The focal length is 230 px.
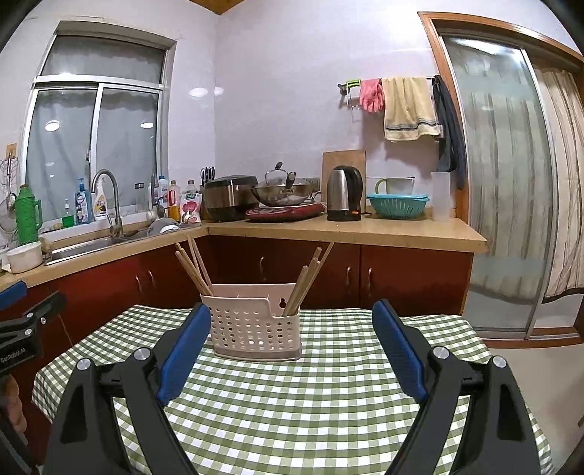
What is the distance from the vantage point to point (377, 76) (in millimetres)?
1032

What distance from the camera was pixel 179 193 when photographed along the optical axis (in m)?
1.321

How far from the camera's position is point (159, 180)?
4.332 ft

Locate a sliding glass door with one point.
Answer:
(506, 192)

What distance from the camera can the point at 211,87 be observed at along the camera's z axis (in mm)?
1634

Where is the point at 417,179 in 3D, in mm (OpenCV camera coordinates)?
(654, -309, 1066)

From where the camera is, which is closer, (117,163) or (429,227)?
(429,227)

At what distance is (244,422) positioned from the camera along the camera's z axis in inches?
10.52

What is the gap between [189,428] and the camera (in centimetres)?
23.9

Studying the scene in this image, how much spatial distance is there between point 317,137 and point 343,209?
61.1 cm

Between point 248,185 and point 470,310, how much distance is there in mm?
1611

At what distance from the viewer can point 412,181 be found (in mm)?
951

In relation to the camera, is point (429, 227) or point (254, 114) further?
point (254, 114)

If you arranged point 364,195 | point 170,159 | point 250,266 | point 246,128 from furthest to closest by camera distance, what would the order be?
point 246,128, point 170,159, point 364,195, point 250,266

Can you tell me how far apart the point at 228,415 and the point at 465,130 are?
4.737ft

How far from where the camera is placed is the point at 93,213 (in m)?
1.004

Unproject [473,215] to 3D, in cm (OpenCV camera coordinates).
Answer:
(109.1, -14.3, 108.5)

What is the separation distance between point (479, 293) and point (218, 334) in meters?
1.531
